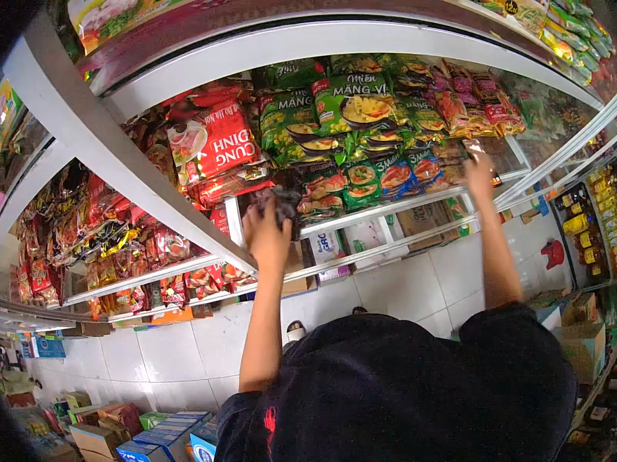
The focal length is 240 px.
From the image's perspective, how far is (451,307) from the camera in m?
1.187

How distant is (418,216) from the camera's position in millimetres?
999

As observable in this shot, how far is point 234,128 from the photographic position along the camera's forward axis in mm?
344

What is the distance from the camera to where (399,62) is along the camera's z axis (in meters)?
0.357

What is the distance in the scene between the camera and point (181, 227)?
224 millimetres

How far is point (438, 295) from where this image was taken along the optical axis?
119.9cm

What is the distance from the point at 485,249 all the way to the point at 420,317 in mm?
1031

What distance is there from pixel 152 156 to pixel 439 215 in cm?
111.8

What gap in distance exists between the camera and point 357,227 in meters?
1.002

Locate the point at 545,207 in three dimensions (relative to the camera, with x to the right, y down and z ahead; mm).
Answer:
(1819, -190, 1134)

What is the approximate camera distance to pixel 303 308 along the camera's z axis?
134.2 cm

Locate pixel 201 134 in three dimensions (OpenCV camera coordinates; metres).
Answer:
(-0.180, -0.159, 0.343)

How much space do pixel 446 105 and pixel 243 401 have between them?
690 millimetres

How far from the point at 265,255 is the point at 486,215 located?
0.401 metres

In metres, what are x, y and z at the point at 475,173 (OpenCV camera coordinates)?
(0.319, -0.114, 0.365)

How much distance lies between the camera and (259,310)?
1.216 ft

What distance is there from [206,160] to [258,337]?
300mm
